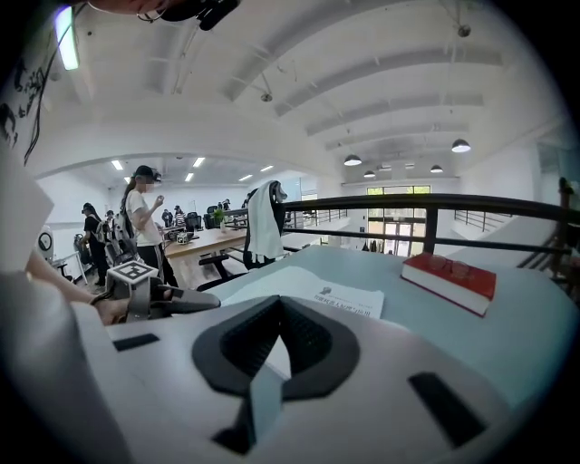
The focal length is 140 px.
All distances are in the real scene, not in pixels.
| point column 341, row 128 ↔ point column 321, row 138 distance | 0.89 m |
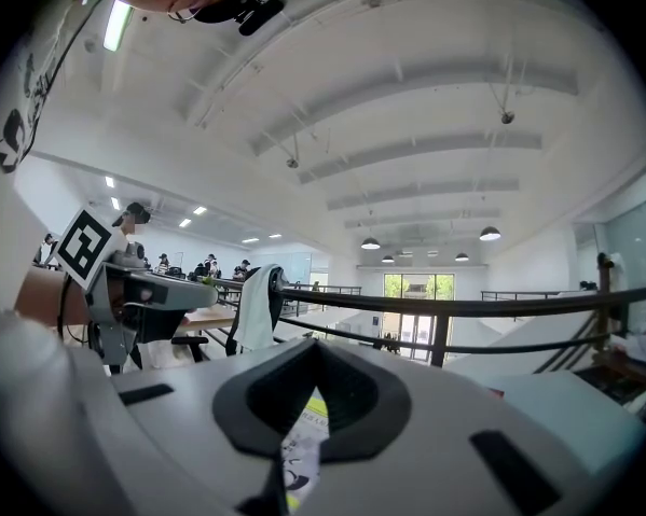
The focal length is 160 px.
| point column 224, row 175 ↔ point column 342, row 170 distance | 2.49 m |
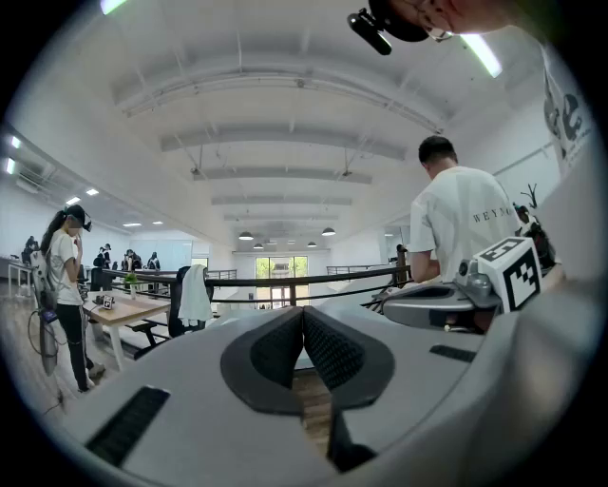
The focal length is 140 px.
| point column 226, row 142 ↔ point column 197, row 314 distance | 2.96 m |
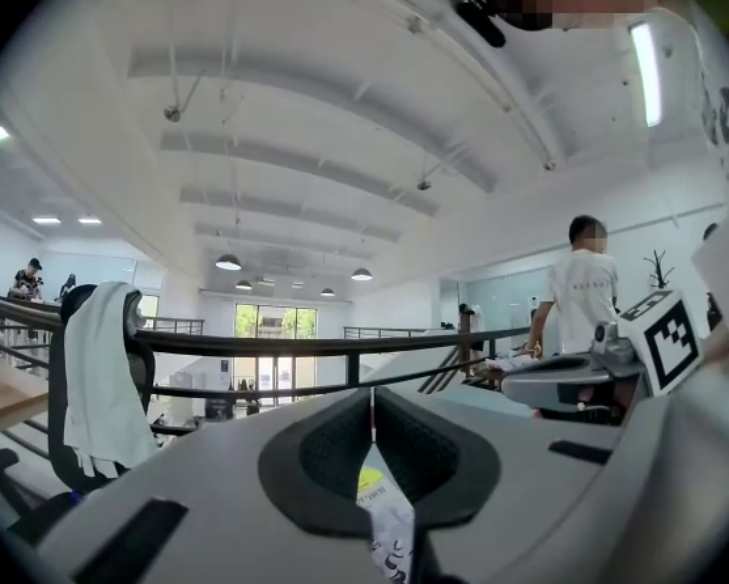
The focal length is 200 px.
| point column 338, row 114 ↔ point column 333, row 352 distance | 2.90 m |
